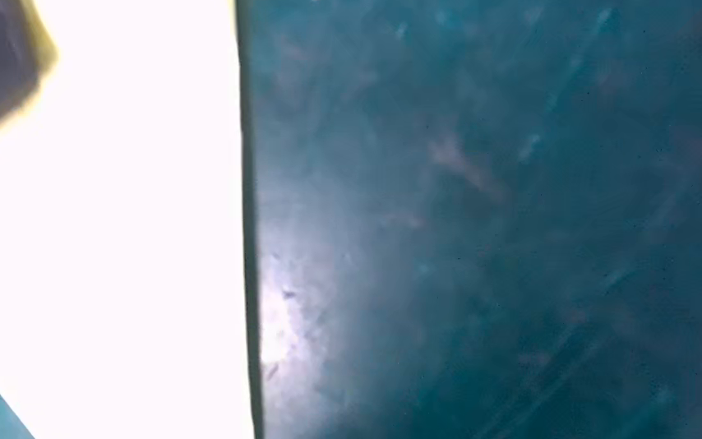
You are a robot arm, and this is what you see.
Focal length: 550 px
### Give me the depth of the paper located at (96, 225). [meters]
roughly 0.084 meters

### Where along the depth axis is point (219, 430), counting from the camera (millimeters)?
roughly 88 millimeters

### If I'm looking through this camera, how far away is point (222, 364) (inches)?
roughly 3.3 inches

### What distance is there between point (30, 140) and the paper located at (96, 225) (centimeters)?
roughly 1.8 centimeters

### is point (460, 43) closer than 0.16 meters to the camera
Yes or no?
yes

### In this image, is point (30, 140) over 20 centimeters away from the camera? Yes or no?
no

